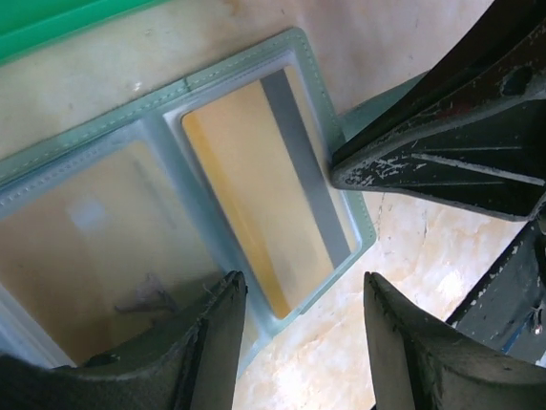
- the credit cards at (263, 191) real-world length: 8.9 centimeters
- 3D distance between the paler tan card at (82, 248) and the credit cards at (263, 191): 6.5 centimeters
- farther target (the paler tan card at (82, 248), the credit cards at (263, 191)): the credit cards
